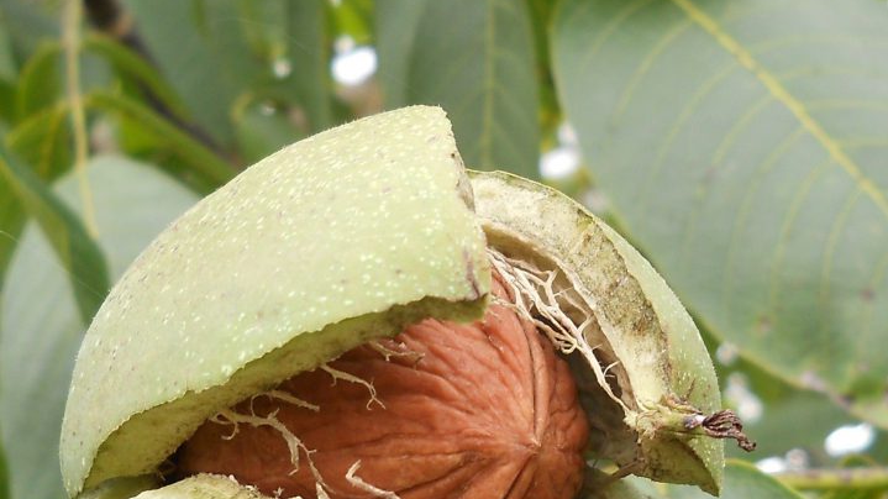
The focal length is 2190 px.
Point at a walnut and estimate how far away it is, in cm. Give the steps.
Location: (420, 431)
Edges: (180, 450), (587, 424)
Size in pixels = √((587 - 180)² + (450 - 424)²) = 408 px
Real size ≈ 3.5 cm
Depth = focal length · real size / size in pixels = 2190 · 3.5 / 408 = 18.8 cm
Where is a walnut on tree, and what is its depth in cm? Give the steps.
Location: (356, 490)
Edges: (62, 450), (725, 414)
Size in pixels = √((725 - 62)² + (450 - 414)²) = 664 px
Real size ≈ 5.4 cm
Depth = focal length · real size / size in pixels = 2190 · 5.4 / 664 = 17.8 cm
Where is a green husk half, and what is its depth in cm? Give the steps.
Location: (273, 284)
Edges: (61, 447), (460, 158)
Size in pixels = √((460 - 61)² + (447 - 158)²) = 493 px
Real size ≈ 3.9 cm
Depth = focal length · real size / size in pixels = 2190 · 3.9 / 493 = 17.3 cm
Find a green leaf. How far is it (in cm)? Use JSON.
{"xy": [820, 174], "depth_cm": 26.2}
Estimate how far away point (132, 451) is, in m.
0.179
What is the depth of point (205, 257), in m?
0.176
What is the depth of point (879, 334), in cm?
25.6
